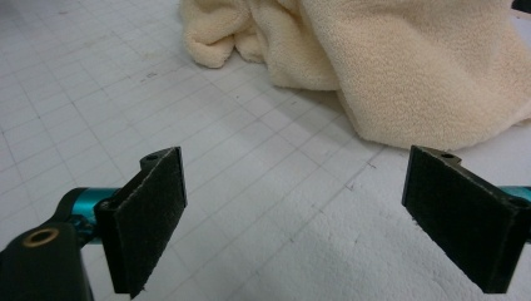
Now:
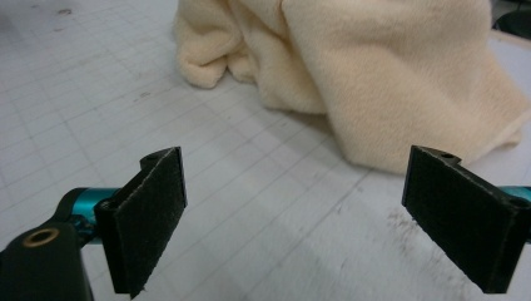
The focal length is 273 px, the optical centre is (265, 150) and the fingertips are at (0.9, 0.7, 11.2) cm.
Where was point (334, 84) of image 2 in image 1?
[347, 56]
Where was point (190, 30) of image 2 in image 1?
[197, 9]
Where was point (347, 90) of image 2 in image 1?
[361, 63]
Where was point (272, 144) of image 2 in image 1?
[282, 122]
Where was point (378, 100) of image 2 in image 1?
[393, 73]
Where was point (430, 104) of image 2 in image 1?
[447, 77]
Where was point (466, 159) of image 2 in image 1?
[485, 135]
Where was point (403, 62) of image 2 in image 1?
[420, 32]
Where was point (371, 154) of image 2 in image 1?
[385, 130]
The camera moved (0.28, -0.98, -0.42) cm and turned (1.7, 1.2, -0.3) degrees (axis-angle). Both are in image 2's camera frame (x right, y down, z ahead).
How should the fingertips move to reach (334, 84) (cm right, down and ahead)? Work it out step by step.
In image 1: (347, 56)
Lens distortion: small
Without the rotation = (347, 56) rotated by (-1.7, -1.2, 0.3) degrees = (341, 66)
Parallax in y = 66 - 84 = -18 px
Pixels from centre = 66 - 150 = -84 px
Depth = (focal length * move down - pixels from centre * move ahead) / parallax = (273 * (-0.98) - (-84) * (-0.42)) / (-18) = (-267.54 - 35.28) / (-18) = -302.82 / (-18) = 16.8 cm
Right of the camera = (x - centre x) * depth / focal length = (334 - 265) * 16.8 / 273 = 4.2 cm
Down from the camera = (y - centre y) * depth / focal length = (84 - 150) * 16.8 / 273 = -4.1 cm
Offset = (right, down, depth) - fingertips = (4.2, -4.1, 16.8) - (0.9, 0.7, 11.2) = (3.3, -4.8, 5.6) cm
If I closed now, would that point be between the fingertips? no
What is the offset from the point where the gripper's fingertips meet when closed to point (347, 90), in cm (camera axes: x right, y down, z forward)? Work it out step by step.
In image 1: (361, 63)
Lens distortion: small
Without the rotation = (361, 63) rotated by (-1.7, -1.2, 0.3) degrees = (354, 73)
Parallax in y = 73 - 90 = -17 px
Pixels from centre = 73 - 150 = -77 px
Depth = (focal length * move down - pixels from centre * move ahead) / parallax = (273 * (-0.98) - (-77) * (-0.42)) / (-17) = (-267.54 - 32.34) / (-17) = -299.88 / (-17) = 17.6 cm
Right of the camera = (x - centre x) * depth / focal length = (347 - 265) * 17.6 / 273 = 5.3 cm
Down from the camera = (y - centre y) * depth / focal length = (90 - 150) * 17.6 / 273 = -3.9 cm
Offset = (right, down, depth) - fingertips = (5.3, -3.9, 17.6) - (0.9, 0.7, 11.2) = (4.4, -4.6, 6.4) cm
If I closed now, would that point be between the fingertips? no
